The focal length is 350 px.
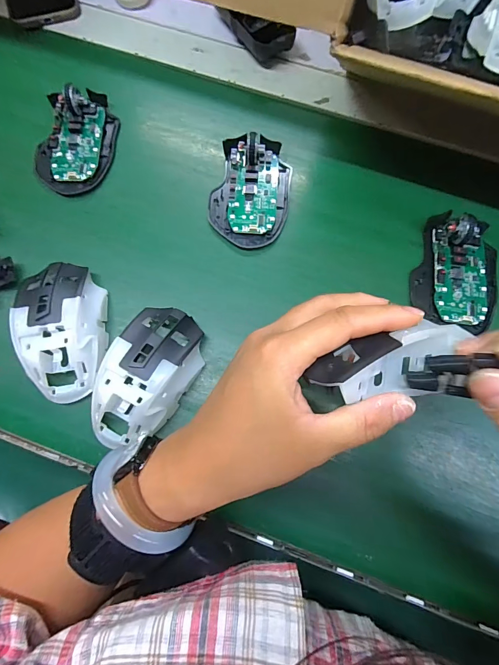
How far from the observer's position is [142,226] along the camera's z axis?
1.091 feet

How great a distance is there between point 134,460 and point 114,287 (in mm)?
171

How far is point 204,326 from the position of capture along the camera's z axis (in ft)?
0.985

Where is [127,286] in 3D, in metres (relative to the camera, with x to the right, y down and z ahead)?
(-0.109, -0.042, 0.312)

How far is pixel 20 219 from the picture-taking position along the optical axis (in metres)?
0.324

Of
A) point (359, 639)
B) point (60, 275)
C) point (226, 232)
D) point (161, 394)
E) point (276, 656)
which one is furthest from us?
point (226, 232)

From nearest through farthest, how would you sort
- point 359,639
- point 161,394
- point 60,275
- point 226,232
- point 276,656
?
point 276,656, point 359,639, point 161,394, point 60,275, point 226,232

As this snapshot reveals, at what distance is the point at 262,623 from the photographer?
167 millimetres

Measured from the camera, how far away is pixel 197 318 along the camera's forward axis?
0.303 metres

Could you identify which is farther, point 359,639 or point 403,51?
point 403,51

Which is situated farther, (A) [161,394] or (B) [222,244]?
(B) [222,244]

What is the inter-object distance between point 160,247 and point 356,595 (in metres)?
0.333

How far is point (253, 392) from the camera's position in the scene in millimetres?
167

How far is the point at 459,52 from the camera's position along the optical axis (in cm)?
26.2

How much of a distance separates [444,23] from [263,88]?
17.8 centimetres

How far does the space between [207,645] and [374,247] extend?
0.302m

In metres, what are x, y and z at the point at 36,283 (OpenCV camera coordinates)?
(-0.175, -0.040, 0.289)

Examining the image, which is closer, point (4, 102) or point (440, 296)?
point (440, 296)

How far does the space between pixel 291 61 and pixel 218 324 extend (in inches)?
12.30

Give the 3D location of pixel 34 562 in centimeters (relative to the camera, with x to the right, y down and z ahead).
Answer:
(-13.1, 14.0, 21.9)

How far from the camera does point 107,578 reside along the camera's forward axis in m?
0.199

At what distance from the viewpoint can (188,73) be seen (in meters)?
0.377

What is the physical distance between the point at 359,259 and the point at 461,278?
0.090 m
